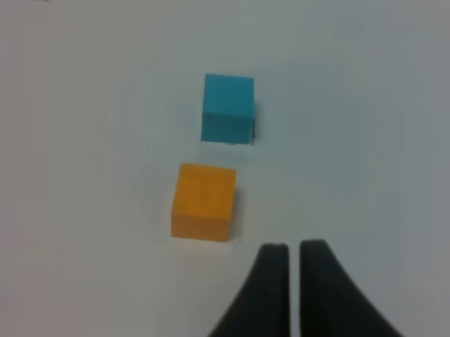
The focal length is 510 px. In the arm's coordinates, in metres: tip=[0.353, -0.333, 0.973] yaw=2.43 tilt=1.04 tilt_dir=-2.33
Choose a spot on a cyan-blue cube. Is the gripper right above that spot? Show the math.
Cyan-blue cube: pixel (228, 100)
Going straight down, the gripper lands: below the picture
Error right in the picture ≈ -0.020 m
Error up in the picture ≈ 0.219 m
Picture right, in the arm's axes = (cos(yaw), sin(yaw)) = (cos(2.43), sin(2.43)) = (-0.757, 0.653)
Picture up, in the arm's axes = (-sin(yaw), cos(yaw)) = (-0.653, -0.757)
Move = error right × picture right + error up × picture up = -0.020 × (-0.757, 0.653) + 0.219 × (-0.653, -0.757) = (-0.128, -0.179) m
Goal = tip + move = (0.353, -0.333) + (-0.128, -0.179) = (0.225, -0.512) m
Length of the move = √((-0.128)² + (-0.179)²) = 0.220 m
Lined up (within 0.02 m)? 0.220 ≥ 0.02, so no
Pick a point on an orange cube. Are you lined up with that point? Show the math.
Orange cube: pixel (201, 211)
Going straight down, the gripper lands: below the picture
Error right in the picture ≈ -0.034 m
Error up in the picture ≈ 0.122 m
Picture right, in the arm's axes = (cos(yaw), sin(yaw)) = (cos(2.43), sin(2.43)) = (-0.757, 0.653)
Picture up, in the arm's axes = (-sin(yaw), cos(yaw)) = (-0.653, -0.757)
Move = error right × picture right + error up × picture up = -0.034 × (-0.757, 0.653) + 0.122 × (-0.653, -0.757) = (-0.054, -0.115) m
Goal = tip + move = (0.353, -0.333) + (-0.054, -0.115) = (0.299, -0.448) m
Length of the move = √((-0.054)² + (-0.115)²) = 0.127 m
Lined up (within 0.02 m)? 0.127 ≥ 0.02, so no
